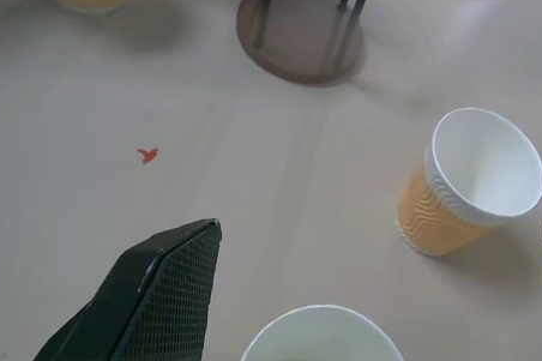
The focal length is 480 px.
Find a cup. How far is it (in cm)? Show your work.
Position in the image: (480, 178)
Edges: (398, 209), (529, 141)
Size in the image = √((529 − 398)² + (209 − 141)²) = 148 px
Physical size ≈ 9.4 cm
Distance from the camera = focal length × physical size / size in the image = 480 × 9.4 / 148 = 30.5 cm
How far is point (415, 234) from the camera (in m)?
0.317
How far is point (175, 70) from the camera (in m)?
0.340
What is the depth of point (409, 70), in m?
0.411
